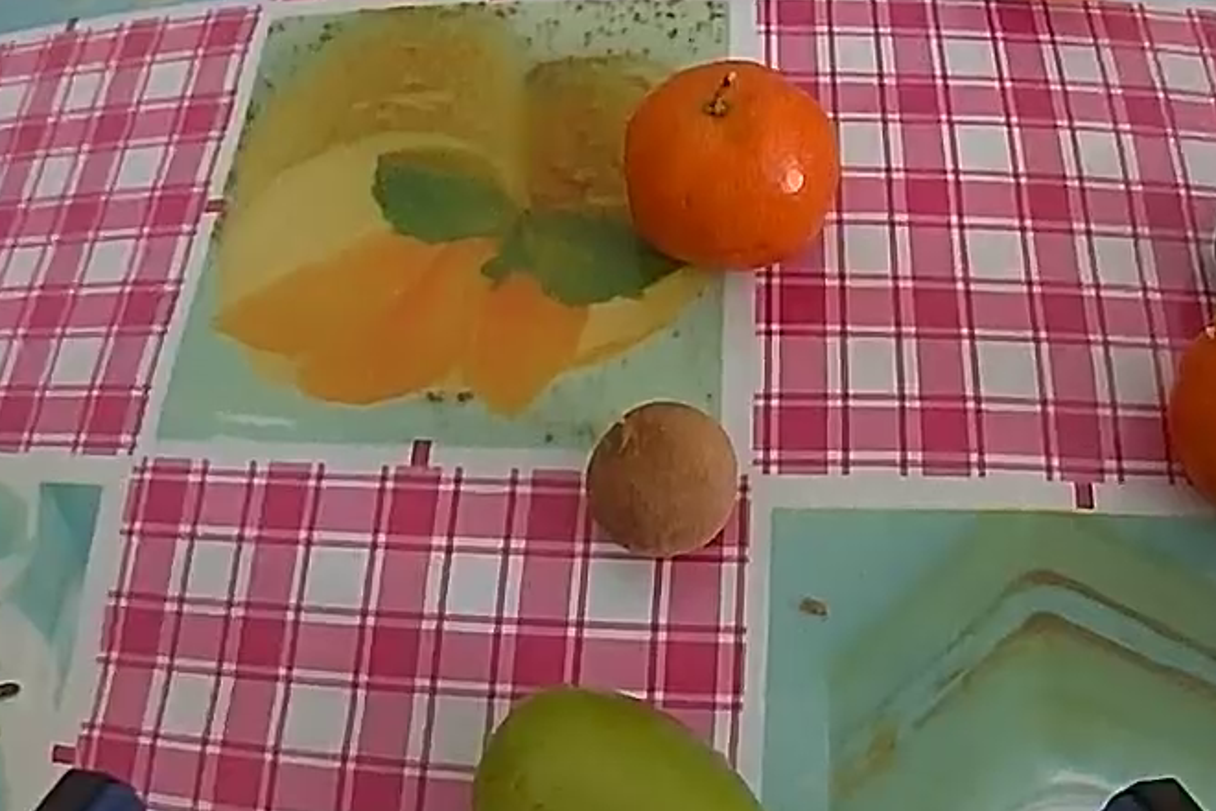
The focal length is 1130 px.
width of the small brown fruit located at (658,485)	2.5 cm
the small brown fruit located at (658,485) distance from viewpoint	18.0 cm
